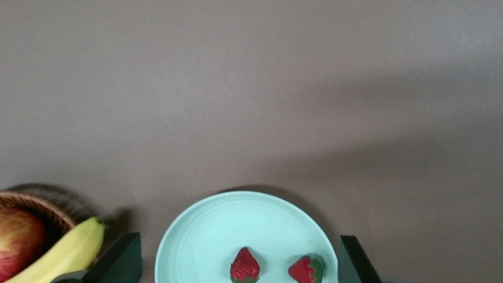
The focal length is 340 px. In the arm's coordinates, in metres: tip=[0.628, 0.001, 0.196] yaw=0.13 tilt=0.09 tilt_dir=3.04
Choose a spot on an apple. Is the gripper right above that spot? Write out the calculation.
Apple: at (9, 241)
Going straight down, the gripper lands at: (268, 172)
Offset right in the picture ≈ -0.250 m
Offset up in the picture ≈ -0.055 m
Picture right, in the arm's axes = (cos(yaw), sin(yaw)) = (cos(0.13), sin(0.13)) = (0.992, 0.130)
Picture up, in the arm's axes = (-sin(yaw), cos(yaw)) = (-0.130, 0.992)
Move = offset right * picture right + offset up * picture up = -0.250 * (0.992, 0.130) + (-0.055) * (-0.130, 0.992) = (-0.241, -0.087) m
Goal = tip + move = (0.628, 0.001) + (-0.241, -0.087) = (0.387, -0.086) m
Length of the move = sqrt((-0.241)^2 + (-0.087)^2) = 0.256 m
Lined up (within 0.02 m)? 0.256 >= 0.02, so no
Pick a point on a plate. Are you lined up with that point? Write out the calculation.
Plate: at (198, 245)
Going straight down, the gripper lands at: (268, 172)
Offset right in the picture ≈ -0.079 m
Offset up in the picture ≈ -0.082 m
Picture right, in the arm's axes = (cos(yaw), sin(yaw)) = (cos(0.13), sin(0.13)) = (0.992, 0.130)
Picture up, in the arm's axes = (-sin(yaw), cos(yaw)) = (-0.130, 0.992)
Move = offset right * picture right + offset up * picture up = -0.079 * (0.992, 0.130) + (-0.082) * (-0.130, 0.992) = (-0.068, -0.092) m
Goal = tip + move = (0.628, 0.001) + (-0.068, -0.092) = (0.560, -0.091) m
Length of the move = sqrt((-0.068)^2 + (-0.092)^2) = 0.114 m
Lined up (within 0.02 m)? 0.114 >= 0.02, so no
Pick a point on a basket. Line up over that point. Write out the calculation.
Basket: at (34, 203)
Going straight down, the gripper lands at: (268, 172)
Offset right in the picture ≈ -0.252 m
Offset up in the picture ≈ -0.030 m
Picture right, in the arm's axes = (cos(yaw), sin(yaw)) = (cos(0.13), sin(0.13)) = (0.992, 0.130)
Picture up, in the arm's axes = (-sin(yaw), cos(yaw)) = (-0.130, 0.992)
Move = offset right * picture right + offset up * picture up = -0.252 * (0.992, 0.130) + (-0.030) * (-0.130, 0.992) = (-0.246, -0.063) m
Goal = tip + move = (0.628, 0.001) + (-0.246, -0.063) = (0.382, -0.062) m
Length of the move = sqrt((-0.246)^2 + (-0.063)^2) = 0.254 m
Lined up already (within 0.02 m)? 0.254 >= 0.02, so no
